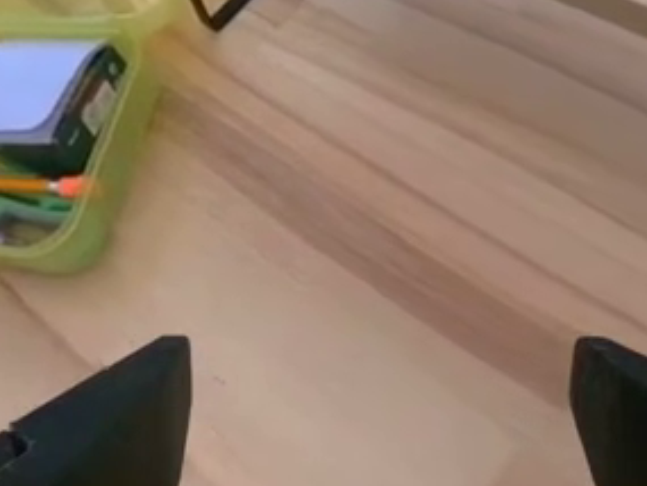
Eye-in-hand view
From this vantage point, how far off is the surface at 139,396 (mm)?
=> 84 millimetres from the camera.
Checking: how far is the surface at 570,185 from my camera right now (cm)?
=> About 34.1 centimetres.
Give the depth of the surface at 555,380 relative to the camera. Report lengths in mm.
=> It's roughly 303 millimetres from the lens.
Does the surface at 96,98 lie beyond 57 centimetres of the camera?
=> No
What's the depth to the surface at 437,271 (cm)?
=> Roughly 33.7 centimetres.
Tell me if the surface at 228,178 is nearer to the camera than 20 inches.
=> Yes
